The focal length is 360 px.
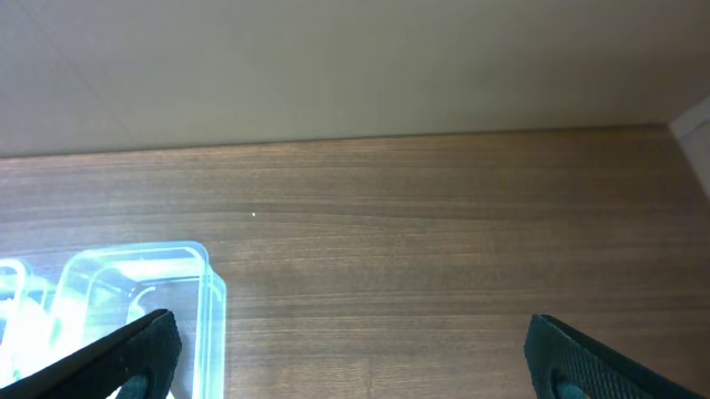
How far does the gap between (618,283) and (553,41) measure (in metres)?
0.30

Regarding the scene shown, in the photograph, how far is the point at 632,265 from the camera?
0.45m

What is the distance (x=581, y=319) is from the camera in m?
0.42

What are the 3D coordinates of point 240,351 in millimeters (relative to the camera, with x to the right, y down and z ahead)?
(-122, 168, 391)

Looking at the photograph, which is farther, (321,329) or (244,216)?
(244,216)

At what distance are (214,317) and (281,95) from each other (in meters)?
0.26

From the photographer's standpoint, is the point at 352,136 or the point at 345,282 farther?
the point at 352,136

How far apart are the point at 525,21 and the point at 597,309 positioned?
33.8 centimetres

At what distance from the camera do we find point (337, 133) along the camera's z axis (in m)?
0.50

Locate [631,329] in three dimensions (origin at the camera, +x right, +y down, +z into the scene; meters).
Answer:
(0.327, 0.154, 0.415)

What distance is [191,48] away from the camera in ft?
1.14

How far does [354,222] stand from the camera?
1.511ft

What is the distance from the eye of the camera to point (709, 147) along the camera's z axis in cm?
49.5

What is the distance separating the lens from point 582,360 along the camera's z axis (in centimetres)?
7.2

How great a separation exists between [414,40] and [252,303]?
33.6cm

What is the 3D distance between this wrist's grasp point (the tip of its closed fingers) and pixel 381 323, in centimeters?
33.4

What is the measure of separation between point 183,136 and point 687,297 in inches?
26.22

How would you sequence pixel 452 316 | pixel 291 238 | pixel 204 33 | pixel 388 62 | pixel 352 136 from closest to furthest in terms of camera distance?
pixel 204 33 → pixel 388 62 → pixel 452 316 → pixel 291 238 → pixel 352 136

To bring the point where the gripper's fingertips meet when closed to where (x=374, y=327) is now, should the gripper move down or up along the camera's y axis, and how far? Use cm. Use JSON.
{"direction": "down", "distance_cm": 11.2}

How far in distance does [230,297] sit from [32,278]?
231 millimetres

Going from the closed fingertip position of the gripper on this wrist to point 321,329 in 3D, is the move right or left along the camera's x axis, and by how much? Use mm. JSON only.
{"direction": "left", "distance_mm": 34}

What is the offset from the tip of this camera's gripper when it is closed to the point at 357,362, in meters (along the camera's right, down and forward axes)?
(0.007, 0.145, 0.296)

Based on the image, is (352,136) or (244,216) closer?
(244,216)

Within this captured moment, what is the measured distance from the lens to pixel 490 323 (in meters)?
0.41

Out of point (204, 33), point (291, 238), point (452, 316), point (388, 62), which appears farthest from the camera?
point (291, 238)

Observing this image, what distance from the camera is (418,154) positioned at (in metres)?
0.51

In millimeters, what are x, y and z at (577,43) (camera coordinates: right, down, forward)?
(242, -166, 383)
